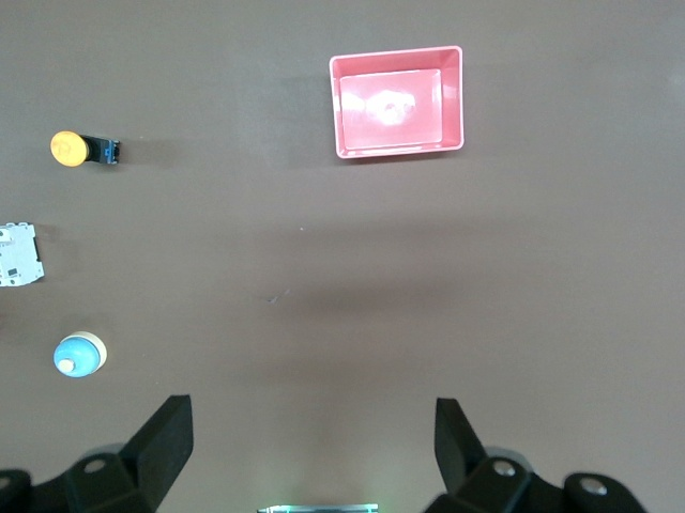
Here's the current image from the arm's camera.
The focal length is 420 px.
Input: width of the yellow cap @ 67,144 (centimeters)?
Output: 3.9
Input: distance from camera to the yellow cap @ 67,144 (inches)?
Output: 18.1
